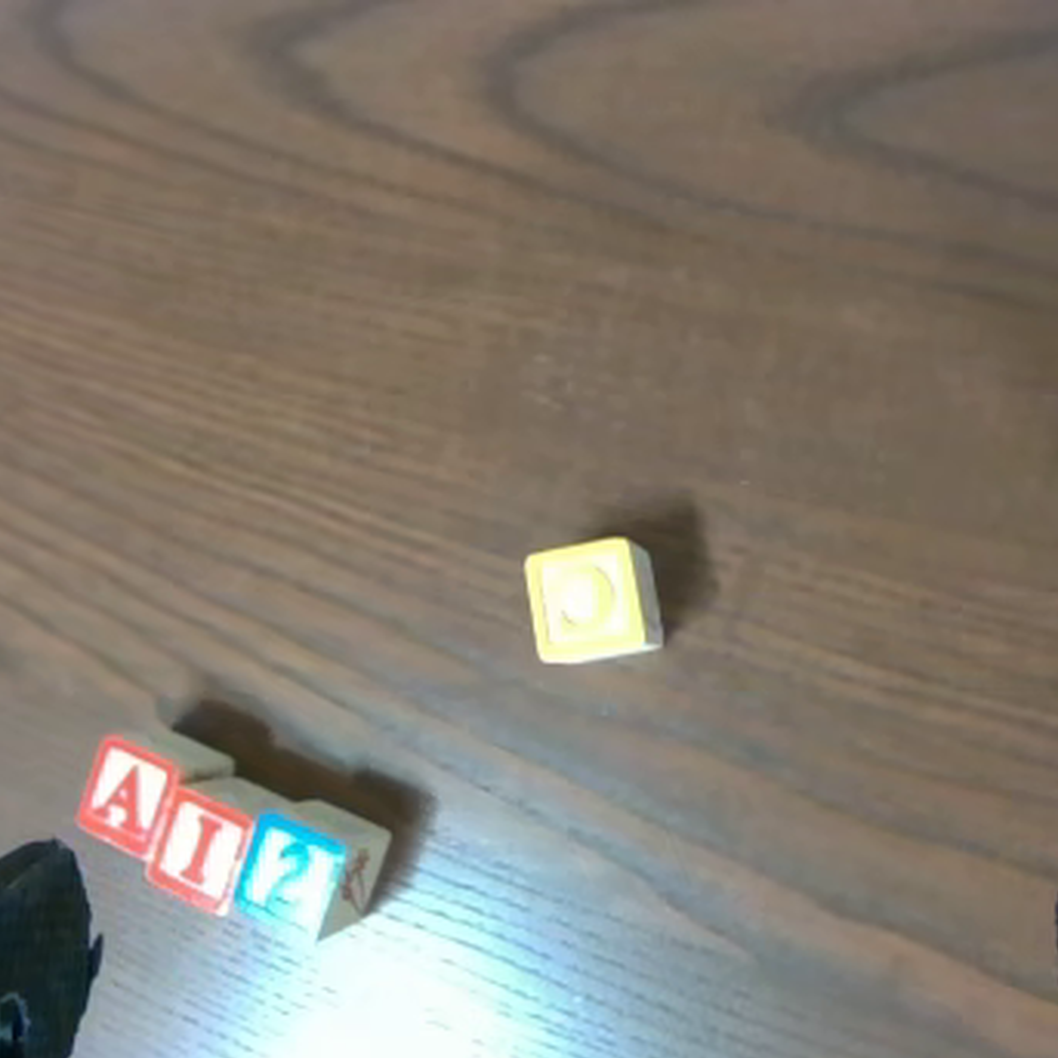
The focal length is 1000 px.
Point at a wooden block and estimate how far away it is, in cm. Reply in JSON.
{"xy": [146, 766], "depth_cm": 30.4}
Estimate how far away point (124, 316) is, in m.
0.37
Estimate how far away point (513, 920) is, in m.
0.30
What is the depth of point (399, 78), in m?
0.35
